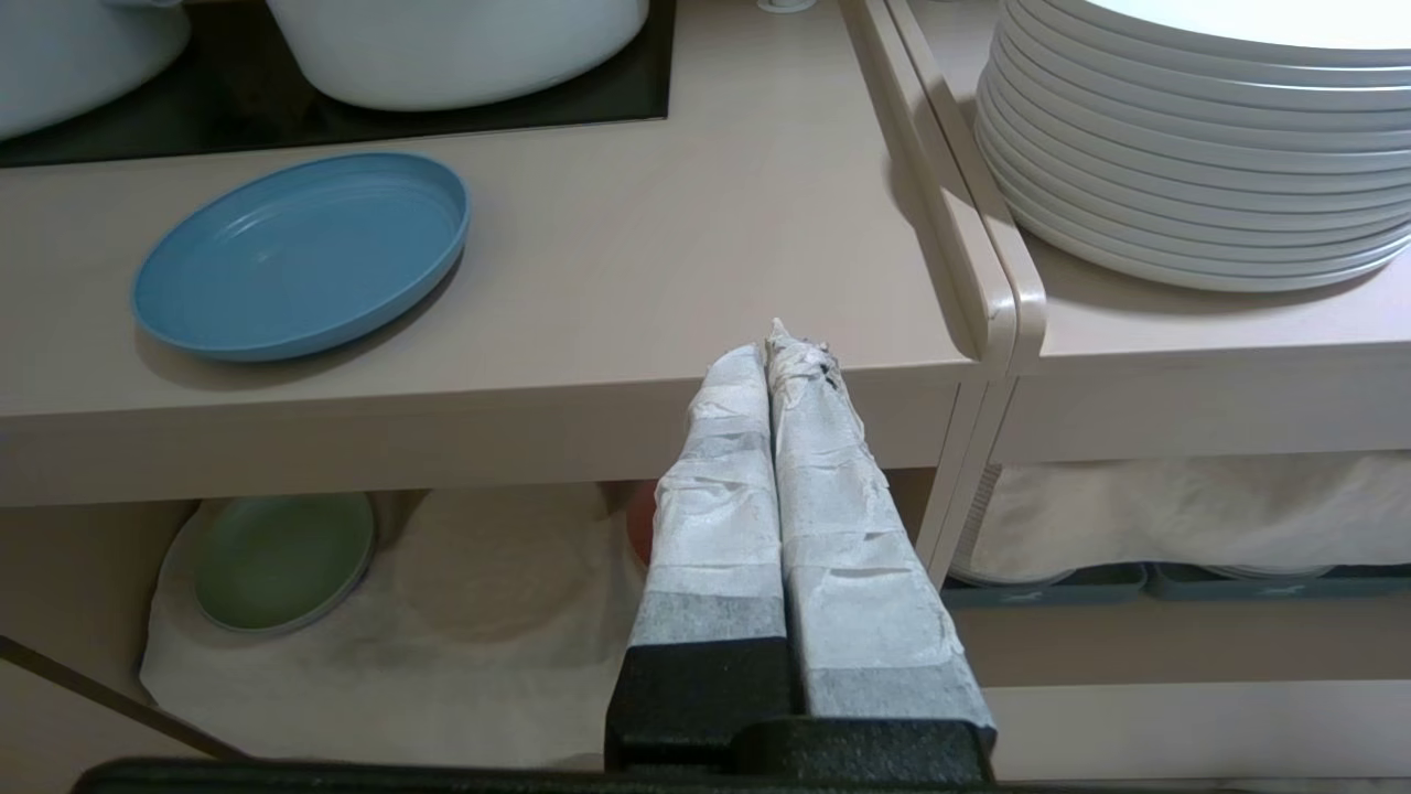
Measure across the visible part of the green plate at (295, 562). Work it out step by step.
True size ~ 20.0 cm
Edges: (193, 568), (371, 559)
Size in pixels = sqrt((371 - 193)**2 + (568 - 559)**2) = 178 px
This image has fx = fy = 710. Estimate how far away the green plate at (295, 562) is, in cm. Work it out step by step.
Depth = focal length * true size / size in pixels = 710 * 20.0 / 178 = 79.8 cm
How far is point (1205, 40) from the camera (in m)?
0.280
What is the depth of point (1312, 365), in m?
0.355
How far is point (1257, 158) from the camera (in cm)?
30.3
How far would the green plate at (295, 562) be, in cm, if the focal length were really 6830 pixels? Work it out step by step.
Depth = focal length * true size / size in pixels = 6830 * 20.0 / 178 = 767.4 cm
